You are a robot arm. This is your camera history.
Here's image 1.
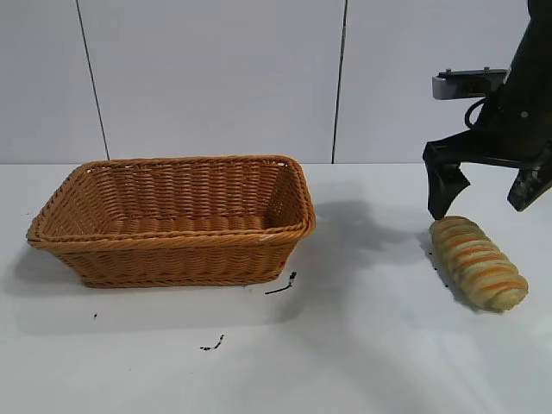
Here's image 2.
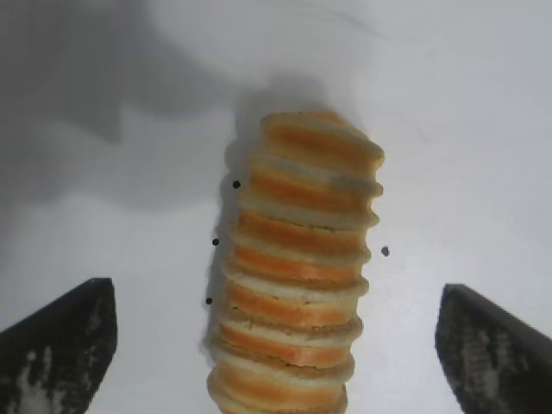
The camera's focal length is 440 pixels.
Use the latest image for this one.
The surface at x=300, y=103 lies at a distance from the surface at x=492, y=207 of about 3.6 inches.
